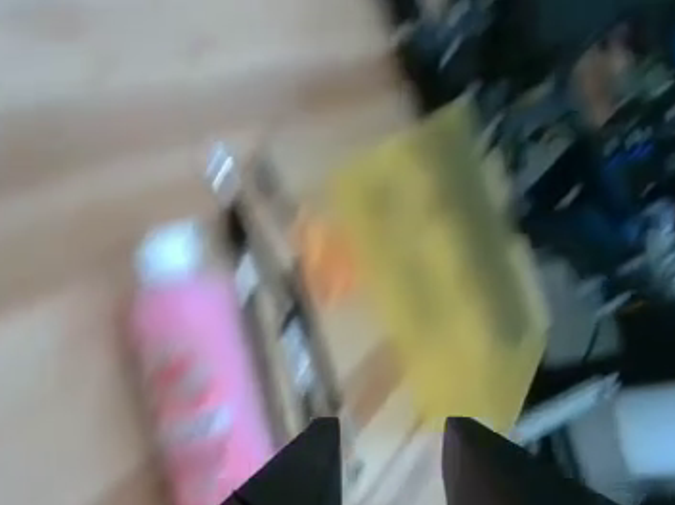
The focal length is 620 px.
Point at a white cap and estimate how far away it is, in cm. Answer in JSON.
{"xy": [169, 257], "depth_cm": 29.4}
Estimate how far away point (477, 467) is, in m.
0.086
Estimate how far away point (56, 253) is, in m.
0.280
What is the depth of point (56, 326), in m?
0.274
